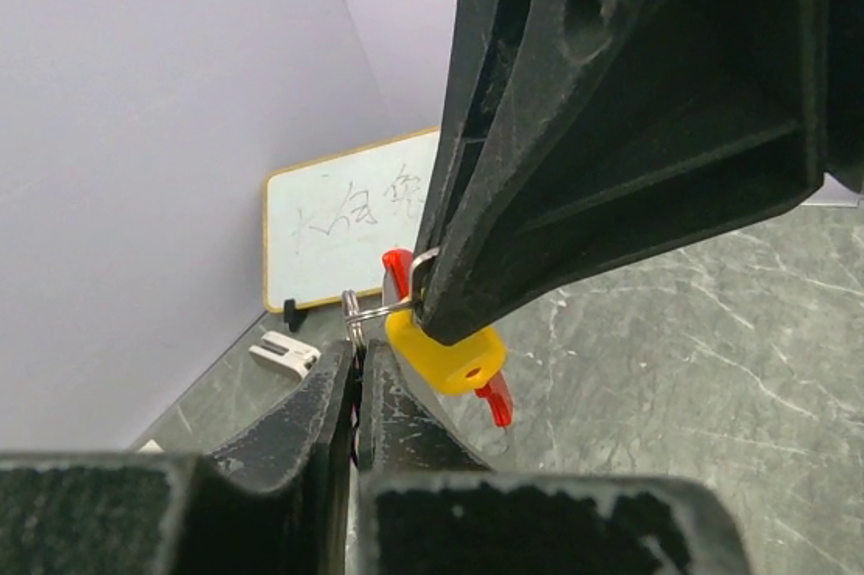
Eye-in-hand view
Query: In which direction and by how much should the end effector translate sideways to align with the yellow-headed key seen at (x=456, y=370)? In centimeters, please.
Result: 1.6 cm to the right.
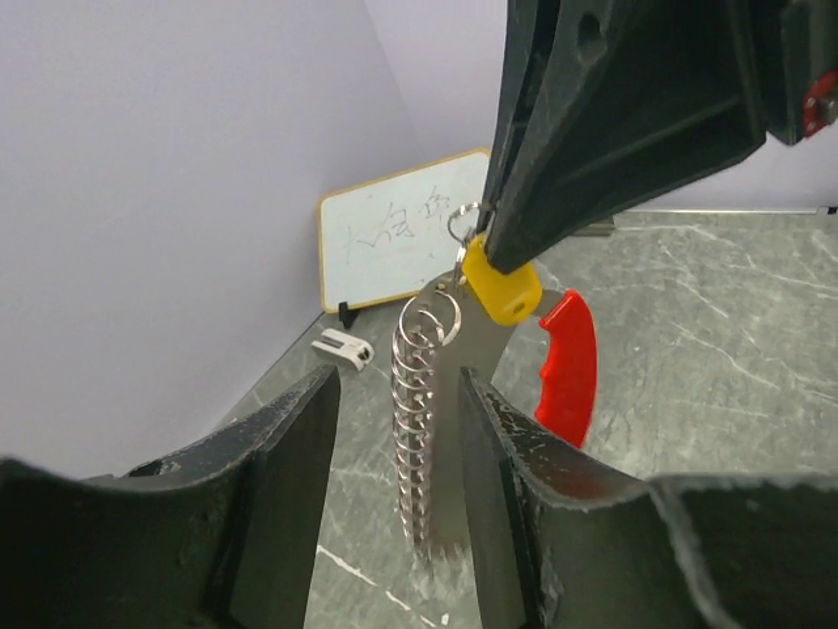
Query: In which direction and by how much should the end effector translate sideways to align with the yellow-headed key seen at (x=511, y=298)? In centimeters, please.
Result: 3.1 cm to the right.
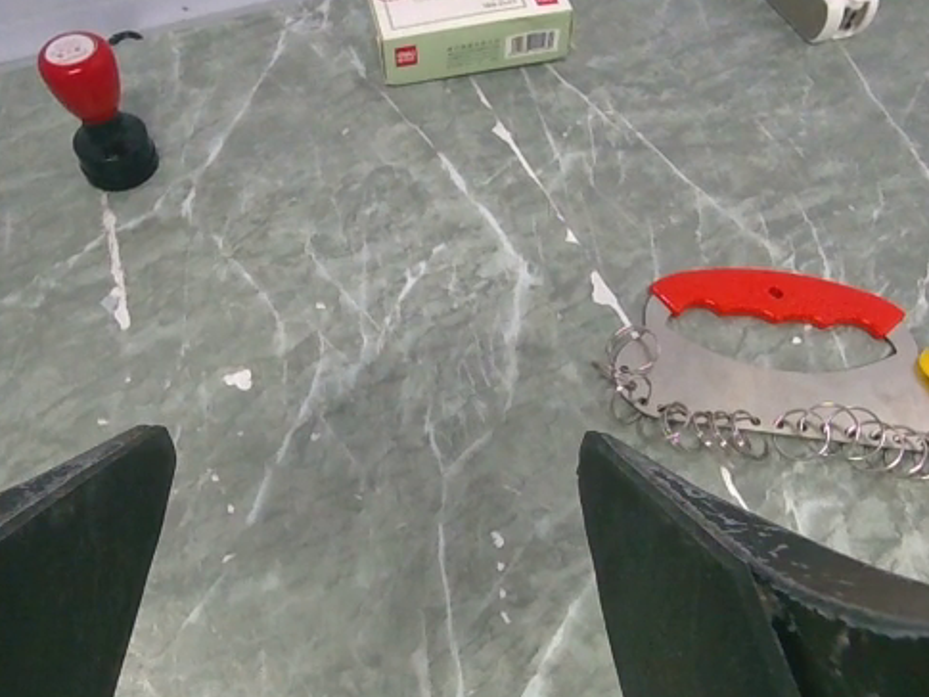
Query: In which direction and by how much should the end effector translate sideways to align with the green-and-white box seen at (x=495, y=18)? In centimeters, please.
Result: 4.7 cm to the right.
